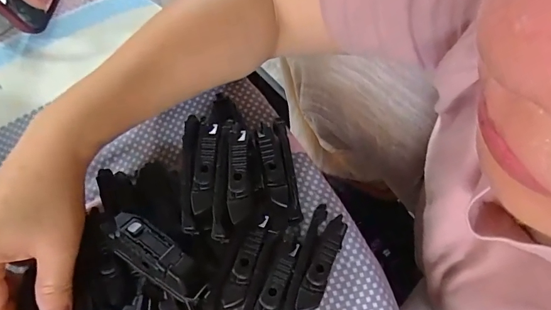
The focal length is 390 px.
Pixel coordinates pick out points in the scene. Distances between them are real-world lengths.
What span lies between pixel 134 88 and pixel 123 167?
0.073m

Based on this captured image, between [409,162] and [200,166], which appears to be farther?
[409,162]

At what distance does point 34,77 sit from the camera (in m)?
0.344

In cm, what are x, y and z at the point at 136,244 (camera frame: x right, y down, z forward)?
(-8.4, 5.4, 23.9)

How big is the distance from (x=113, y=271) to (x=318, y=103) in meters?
0.269

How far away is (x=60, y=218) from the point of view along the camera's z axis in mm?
224

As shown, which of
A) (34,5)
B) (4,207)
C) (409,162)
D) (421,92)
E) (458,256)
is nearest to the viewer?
(4,207)

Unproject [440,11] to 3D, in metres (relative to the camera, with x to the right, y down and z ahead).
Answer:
(0.106, -0.092, 0.252)

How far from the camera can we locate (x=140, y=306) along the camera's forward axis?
0.247 metres

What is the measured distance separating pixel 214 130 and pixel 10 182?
0.119m

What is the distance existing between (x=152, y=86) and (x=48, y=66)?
0.460 feet

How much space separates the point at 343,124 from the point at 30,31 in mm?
317

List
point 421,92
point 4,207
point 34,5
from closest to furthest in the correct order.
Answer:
point 4,207 < point 34,5 < point 421,92

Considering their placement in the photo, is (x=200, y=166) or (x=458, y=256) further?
(x=458, y=256)

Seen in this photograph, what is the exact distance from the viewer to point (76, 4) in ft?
1.226

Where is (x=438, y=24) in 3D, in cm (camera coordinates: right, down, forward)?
(10.8, -8.6, 25.8)

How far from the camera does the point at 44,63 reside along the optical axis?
34.9 cm

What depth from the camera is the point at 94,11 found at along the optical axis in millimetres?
368

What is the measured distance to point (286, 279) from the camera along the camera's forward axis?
0.243m

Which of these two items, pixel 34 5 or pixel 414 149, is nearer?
pixel 34 5

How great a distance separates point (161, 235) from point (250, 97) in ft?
0.436

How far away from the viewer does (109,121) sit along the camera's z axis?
0.825 ft

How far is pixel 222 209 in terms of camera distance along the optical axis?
0.248m
